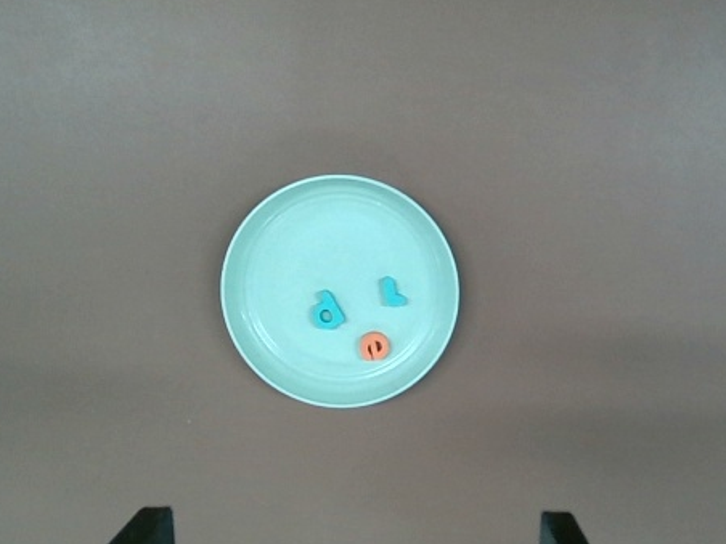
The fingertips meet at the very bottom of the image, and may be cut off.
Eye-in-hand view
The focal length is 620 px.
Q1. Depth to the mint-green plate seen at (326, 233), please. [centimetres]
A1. 52.8

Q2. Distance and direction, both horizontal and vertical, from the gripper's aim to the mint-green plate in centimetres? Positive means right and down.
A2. (-5.1, -7.3)

